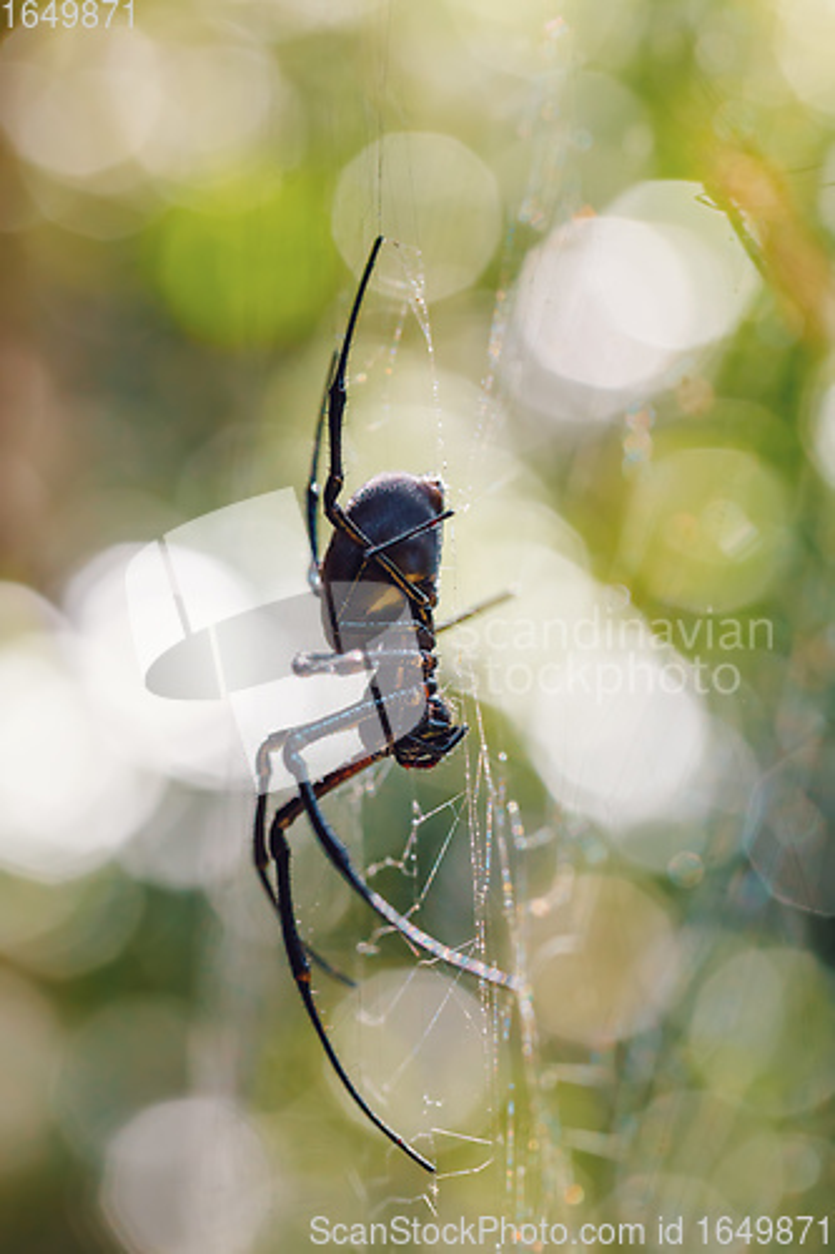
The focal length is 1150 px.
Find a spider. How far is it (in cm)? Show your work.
Pixel: (352, 620)
Edges: (367, 1117), (382, 237)
Size in the image = sqrt((382 - 367)**2 + (1117 - 237)**2) = 880 px
Physical size ~ 10.3 cm
Depth = focal length * physical size / size in the image = 1150 * 10.3 / 880 = 13.5 cm
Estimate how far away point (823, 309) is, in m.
0.123
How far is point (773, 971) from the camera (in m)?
0.181
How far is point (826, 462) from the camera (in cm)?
16.1
